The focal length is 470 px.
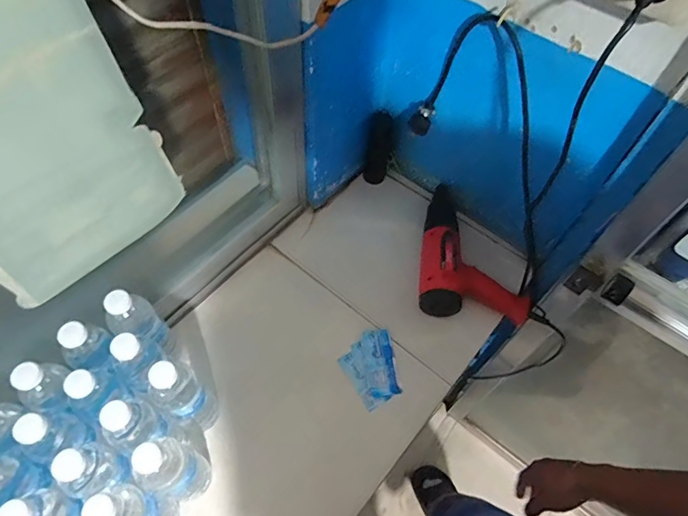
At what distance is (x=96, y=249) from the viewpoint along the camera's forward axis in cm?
56.6

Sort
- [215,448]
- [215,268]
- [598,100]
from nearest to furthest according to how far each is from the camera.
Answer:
[598,100]
[215,448]
[215,268]

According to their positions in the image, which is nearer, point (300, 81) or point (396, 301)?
point (300, 81)

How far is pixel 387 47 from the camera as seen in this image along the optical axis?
77.8 cm

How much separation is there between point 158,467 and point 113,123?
37.4 cm

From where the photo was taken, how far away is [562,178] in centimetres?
72.7

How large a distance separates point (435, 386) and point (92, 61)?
639mm

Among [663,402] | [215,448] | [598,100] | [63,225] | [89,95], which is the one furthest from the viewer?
[663,402]

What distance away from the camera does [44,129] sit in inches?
17.09

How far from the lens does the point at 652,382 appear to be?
1.59m

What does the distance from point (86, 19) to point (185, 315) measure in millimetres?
495

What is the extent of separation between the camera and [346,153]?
0.90 meters

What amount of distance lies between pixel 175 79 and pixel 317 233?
37.8 cm

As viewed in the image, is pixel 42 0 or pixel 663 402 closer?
pixel 42 0

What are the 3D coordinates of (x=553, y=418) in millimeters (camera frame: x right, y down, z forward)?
(729, 559, 1624)

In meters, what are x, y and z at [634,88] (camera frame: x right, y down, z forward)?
(0.358, -0.209, 0.575)

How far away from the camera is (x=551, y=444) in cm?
158.2

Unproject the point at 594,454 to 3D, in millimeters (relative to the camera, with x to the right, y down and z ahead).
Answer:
(848, 666, 1579)

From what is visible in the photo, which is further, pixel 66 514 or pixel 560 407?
pixel 560 407

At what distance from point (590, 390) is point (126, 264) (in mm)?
1598

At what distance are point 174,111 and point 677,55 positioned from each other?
79.2cm

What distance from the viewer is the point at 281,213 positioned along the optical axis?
871 mm

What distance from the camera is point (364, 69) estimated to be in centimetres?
81.9
